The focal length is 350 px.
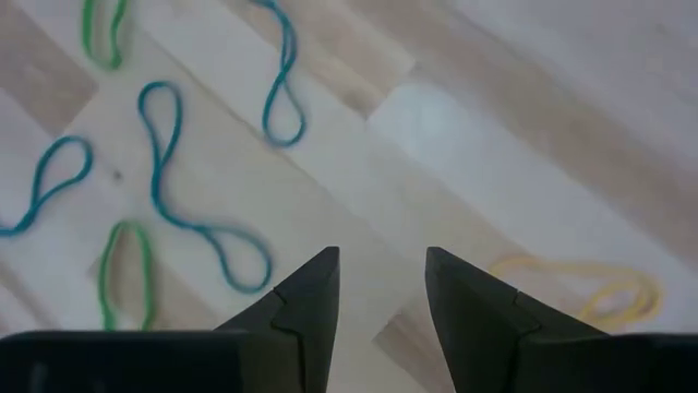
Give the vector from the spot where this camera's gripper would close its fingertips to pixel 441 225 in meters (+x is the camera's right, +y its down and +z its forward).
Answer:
(0.037, -0.005, 0.078)

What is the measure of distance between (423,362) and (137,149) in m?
0.206

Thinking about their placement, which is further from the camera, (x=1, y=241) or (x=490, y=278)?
(x=1, y=241)

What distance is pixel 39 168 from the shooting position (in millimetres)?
223

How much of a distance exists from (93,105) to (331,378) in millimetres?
220

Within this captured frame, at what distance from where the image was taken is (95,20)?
227 mm

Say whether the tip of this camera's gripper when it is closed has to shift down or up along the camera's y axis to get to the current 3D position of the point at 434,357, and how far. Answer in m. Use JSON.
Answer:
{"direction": "down", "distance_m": 0.063}

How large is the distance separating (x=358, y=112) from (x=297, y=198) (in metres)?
0.058

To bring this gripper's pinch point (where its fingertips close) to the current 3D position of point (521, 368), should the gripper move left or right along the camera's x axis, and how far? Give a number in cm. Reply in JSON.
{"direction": "right", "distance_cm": 1.8}

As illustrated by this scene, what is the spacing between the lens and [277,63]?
207mm

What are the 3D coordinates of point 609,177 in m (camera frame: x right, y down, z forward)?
(0.130, -0.011, 0.178)

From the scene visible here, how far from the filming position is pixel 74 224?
0.217m

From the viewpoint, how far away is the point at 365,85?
19.9cm

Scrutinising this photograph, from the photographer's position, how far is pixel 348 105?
19.9 centimetres

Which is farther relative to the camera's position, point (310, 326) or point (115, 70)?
point (115, 70)

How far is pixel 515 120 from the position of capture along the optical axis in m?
0.186

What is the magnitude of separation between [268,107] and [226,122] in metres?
0.027

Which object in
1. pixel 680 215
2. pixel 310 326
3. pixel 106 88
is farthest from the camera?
pixel 106 88

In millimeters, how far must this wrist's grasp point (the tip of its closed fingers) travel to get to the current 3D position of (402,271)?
83

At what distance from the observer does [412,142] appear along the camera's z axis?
0.193m

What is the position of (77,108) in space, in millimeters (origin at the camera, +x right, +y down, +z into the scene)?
(-174, -57, 223)

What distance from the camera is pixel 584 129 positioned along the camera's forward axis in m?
0.181

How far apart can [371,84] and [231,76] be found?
3.29 inches

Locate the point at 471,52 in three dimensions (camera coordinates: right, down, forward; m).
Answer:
(0.065, -0.079, 0.192)

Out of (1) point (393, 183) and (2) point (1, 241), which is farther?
(2) point (1, 241)

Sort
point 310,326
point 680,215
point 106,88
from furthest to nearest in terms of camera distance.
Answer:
point 106,88 > point 680,215 > point 310,326
